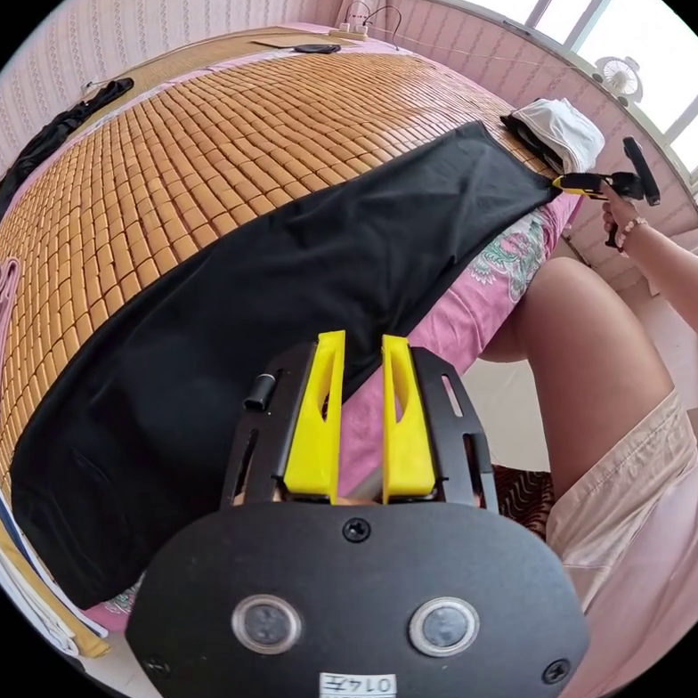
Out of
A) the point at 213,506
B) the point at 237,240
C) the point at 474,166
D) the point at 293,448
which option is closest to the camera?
the point at 293,448

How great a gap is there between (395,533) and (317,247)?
263 mm

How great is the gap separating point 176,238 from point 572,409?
552 millimetres

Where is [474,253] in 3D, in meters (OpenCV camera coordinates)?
(0.171, -0.129, 0.298)

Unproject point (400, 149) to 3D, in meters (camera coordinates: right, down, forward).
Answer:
(0.086, -0.352, 0.349)

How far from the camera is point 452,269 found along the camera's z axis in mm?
283

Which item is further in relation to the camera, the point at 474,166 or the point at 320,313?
the point at 474,166

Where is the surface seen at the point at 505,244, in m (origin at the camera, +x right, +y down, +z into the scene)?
(0.243, -0.161, 0.321)

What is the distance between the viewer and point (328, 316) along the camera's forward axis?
238 mm

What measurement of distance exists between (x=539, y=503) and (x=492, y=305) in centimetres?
30.2

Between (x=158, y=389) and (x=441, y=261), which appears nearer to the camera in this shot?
(x=158, y=389)

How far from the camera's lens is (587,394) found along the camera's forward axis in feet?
0.75

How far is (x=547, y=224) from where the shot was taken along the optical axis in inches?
14.71

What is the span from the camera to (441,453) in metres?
0.07

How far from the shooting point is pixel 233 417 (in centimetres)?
19.6

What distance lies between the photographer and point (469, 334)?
28.3 cm

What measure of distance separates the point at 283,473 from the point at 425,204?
356mm

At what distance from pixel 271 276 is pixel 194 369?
116mm

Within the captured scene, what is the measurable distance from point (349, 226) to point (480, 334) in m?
0.21

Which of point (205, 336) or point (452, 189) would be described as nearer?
point (205, 336)

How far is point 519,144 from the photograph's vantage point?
0.46 m

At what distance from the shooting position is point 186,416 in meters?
0.19

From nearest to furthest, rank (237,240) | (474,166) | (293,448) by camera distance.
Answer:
(293,448) → (237,240) → (474,166)
